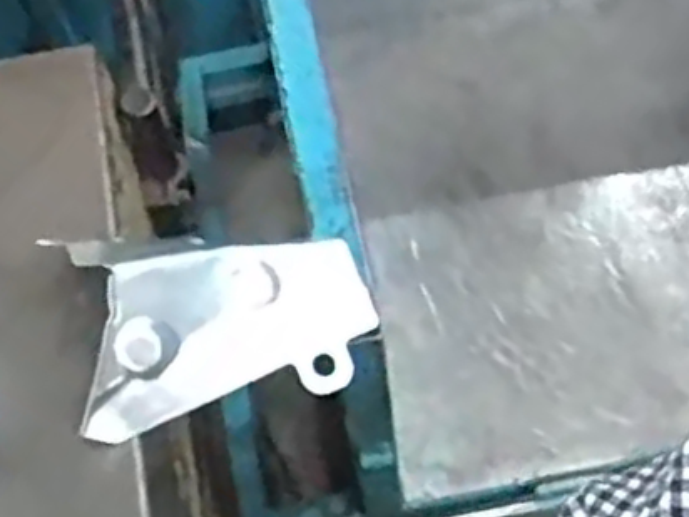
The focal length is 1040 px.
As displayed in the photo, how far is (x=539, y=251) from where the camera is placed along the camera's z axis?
1.186 metres

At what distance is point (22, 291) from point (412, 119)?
27.29 inches

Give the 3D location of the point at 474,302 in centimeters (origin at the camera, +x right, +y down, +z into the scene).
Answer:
(14.7, 4.9, 116.8)

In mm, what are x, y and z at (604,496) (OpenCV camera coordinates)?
(110, 100, 430)

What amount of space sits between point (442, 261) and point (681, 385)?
0.300m

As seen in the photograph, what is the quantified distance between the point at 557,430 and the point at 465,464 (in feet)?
0.348

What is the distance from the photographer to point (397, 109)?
1296mm

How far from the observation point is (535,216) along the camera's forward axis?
120.4 cm

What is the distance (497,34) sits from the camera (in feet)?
4.570

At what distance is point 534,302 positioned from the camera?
1154mm

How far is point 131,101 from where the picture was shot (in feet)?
2.642

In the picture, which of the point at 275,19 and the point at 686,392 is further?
the point at 686,392

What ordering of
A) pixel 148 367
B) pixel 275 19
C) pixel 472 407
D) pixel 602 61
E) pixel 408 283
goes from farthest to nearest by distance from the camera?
pixel 602 61 > pixel 408 283 > pixel 472 407 > pixel 275 19 > pixel 148 367

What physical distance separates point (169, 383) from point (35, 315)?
11.0cm

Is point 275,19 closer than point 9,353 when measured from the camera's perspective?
No

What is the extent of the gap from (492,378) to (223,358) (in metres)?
0.496

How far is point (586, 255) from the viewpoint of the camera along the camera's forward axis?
117.0cm

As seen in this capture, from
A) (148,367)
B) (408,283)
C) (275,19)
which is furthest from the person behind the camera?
(408,283)

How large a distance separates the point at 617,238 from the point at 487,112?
257mm

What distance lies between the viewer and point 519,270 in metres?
1.179

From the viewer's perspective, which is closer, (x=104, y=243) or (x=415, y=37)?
(x=104, y=243)

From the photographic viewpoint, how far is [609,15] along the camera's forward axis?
137.8cm

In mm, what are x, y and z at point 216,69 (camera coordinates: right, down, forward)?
(-162, -240, 1356)
